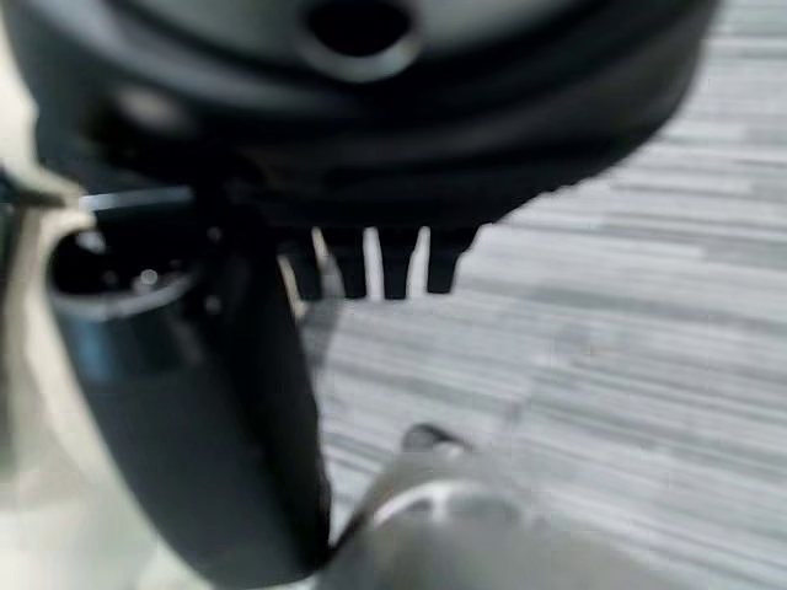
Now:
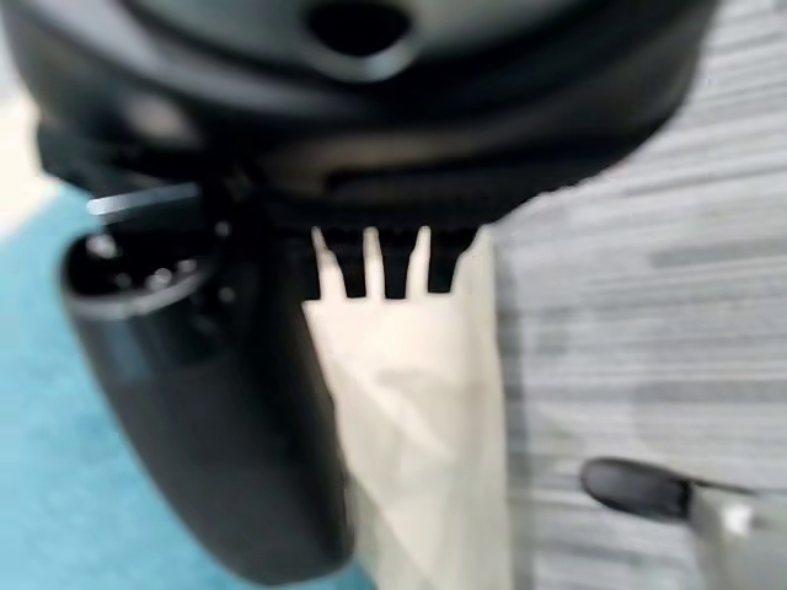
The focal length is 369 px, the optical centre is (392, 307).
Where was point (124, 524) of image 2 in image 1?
out of view
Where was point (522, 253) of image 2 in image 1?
hidden
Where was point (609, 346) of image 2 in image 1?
[378, 338]
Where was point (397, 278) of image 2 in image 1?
on the gripper
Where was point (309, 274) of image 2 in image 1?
on the gripper
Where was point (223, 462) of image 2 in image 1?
on the gripper
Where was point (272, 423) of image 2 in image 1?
on the gripper
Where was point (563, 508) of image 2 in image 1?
hidden
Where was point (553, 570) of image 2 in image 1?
hidden
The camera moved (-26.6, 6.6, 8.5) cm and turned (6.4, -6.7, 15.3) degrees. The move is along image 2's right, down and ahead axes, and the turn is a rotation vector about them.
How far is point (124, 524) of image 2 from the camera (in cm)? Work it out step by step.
In image 1: out of view, so can't triangulate
Depth by eye ~ 15.5 cm
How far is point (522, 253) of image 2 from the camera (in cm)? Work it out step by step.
In image 1: hidden, so can't triangulate
Depth by eye ~ 70.7 cm
